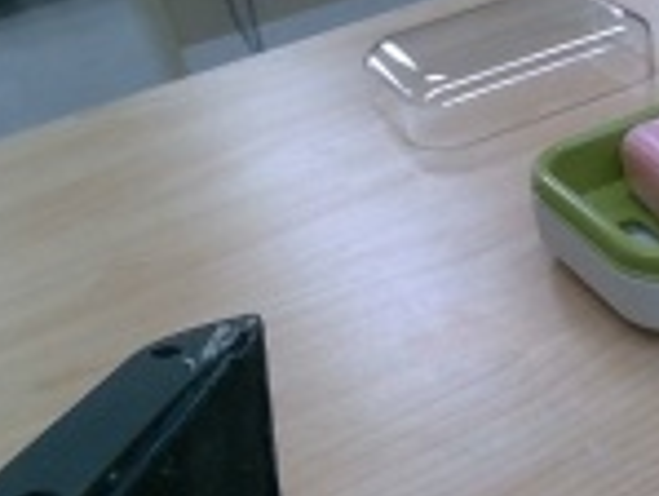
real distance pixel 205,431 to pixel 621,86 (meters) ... 0.404
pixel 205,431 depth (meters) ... 0.090
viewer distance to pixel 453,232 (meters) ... 0.389
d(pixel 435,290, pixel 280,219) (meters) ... 0.100
